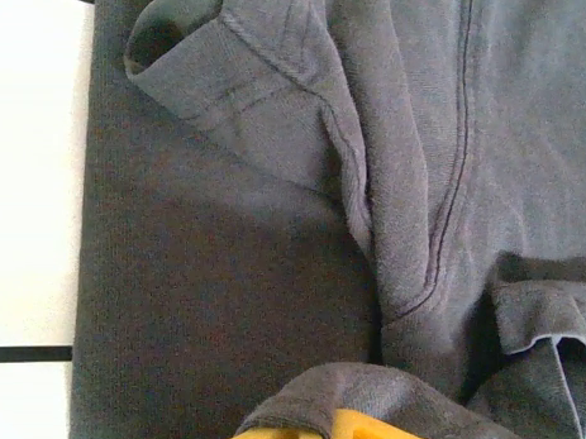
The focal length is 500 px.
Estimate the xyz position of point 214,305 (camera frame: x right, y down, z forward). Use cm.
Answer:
(-2.3, 2.5, 14.5)

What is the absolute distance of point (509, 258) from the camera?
0.602 feet

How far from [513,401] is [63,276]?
0.446 feet

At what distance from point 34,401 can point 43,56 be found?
91 millimetres

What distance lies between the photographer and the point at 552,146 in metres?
0.207

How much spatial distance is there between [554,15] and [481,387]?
6.47 inches

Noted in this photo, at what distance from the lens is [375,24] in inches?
6.21

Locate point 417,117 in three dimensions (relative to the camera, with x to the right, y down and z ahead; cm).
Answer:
(4.4, -3.6, 17.6)

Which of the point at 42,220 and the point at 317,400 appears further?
the point at 42,220

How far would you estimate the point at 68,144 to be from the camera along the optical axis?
0.456 ft

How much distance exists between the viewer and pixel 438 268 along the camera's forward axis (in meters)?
0.162

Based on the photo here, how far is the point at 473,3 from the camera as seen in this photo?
20.3 cm

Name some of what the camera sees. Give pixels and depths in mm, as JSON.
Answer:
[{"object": "grey t-shirt", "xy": [468, 137], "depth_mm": 186}]

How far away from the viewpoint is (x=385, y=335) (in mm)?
157

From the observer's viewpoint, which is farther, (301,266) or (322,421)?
(301,266)

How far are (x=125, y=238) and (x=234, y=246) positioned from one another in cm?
3.1

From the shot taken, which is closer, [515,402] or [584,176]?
[515,402]

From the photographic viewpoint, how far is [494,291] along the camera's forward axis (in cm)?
17.3
